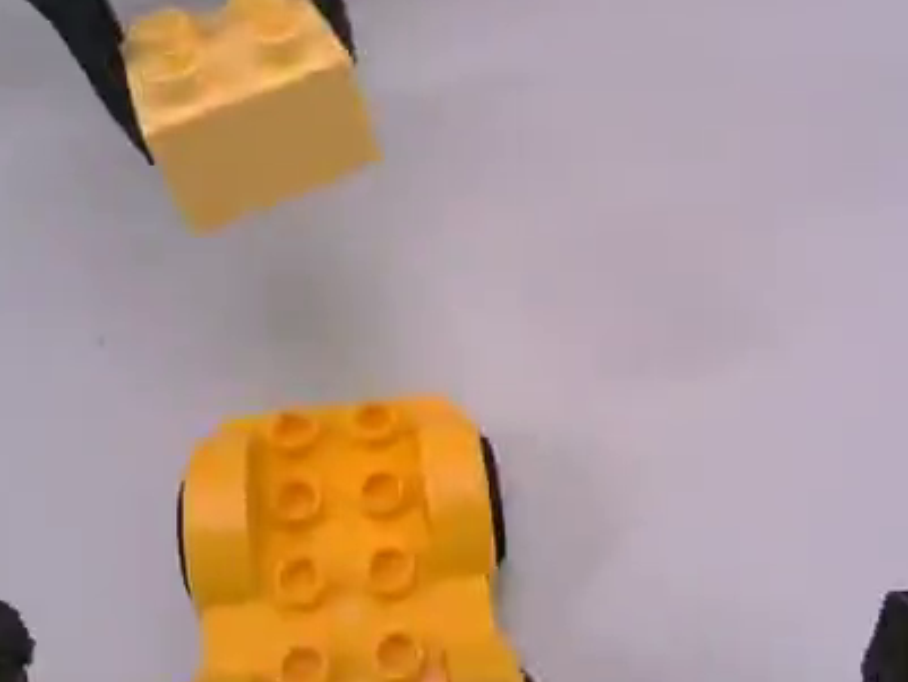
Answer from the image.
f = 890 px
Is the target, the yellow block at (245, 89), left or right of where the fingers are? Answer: Left.
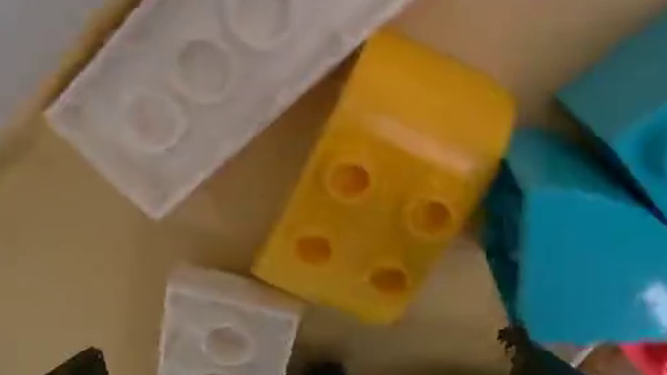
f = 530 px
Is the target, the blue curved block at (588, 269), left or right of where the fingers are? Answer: Right.
